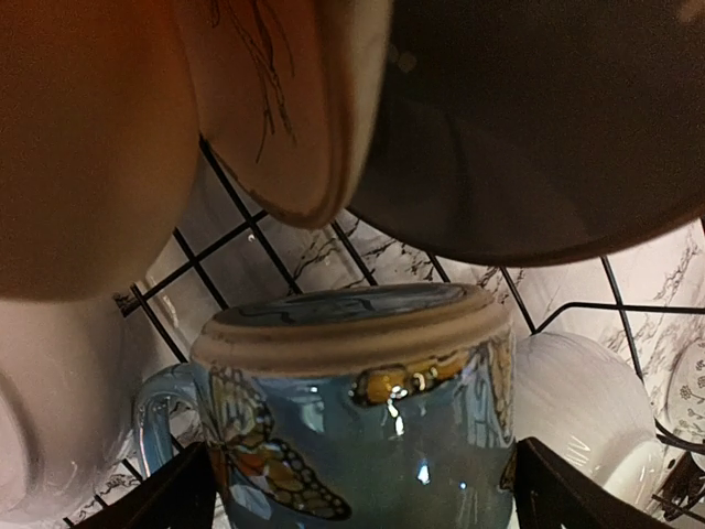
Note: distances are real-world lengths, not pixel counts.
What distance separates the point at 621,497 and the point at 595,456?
3.2 cm

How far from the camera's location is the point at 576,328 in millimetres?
204

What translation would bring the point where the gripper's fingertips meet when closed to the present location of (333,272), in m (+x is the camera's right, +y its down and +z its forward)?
(-0.013, -0.053, 0.071)

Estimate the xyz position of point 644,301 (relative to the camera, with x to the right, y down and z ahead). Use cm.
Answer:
(21.7, 2.2, 22.5)

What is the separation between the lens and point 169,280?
5.73 inches

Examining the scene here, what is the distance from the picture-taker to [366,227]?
0.167 meters

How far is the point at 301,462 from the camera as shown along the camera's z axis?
0.062 metres

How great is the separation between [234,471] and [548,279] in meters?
0.190

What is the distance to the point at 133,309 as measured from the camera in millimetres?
141

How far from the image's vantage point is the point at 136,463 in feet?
0.462

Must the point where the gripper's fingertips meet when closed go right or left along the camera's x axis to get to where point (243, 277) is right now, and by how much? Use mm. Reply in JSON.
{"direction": "left", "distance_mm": 50}

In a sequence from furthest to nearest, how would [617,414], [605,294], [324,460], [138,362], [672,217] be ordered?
[605,294] > [138,362] > [617,414] > [324,460] > [672,217]

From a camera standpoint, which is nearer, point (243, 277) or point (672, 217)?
point (672, 217)

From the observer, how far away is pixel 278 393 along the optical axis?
0.062 metres

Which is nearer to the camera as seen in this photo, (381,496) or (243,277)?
(381,496)

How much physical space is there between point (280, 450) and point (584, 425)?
112mm

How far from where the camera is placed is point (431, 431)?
0.209 feet

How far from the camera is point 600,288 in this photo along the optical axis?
20.9cm

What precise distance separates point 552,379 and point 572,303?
9.4cm

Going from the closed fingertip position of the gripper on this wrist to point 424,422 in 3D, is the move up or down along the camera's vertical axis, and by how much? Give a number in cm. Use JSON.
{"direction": "up", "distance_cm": 2.6}

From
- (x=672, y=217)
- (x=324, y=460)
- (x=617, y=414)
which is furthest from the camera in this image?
(x=617, y=414)

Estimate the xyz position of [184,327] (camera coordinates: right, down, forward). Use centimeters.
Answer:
(-7.6, 2.4, 14.8)

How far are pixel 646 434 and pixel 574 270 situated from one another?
117 millimetres

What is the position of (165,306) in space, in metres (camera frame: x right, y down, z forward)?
(-0.083, 0.015, 0.146)

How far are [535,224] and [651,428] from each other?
125mm

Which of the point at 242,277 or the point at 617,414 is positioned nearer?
the point at 617,414

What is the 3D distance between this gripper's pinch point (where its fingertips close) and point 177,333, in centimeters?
10.0
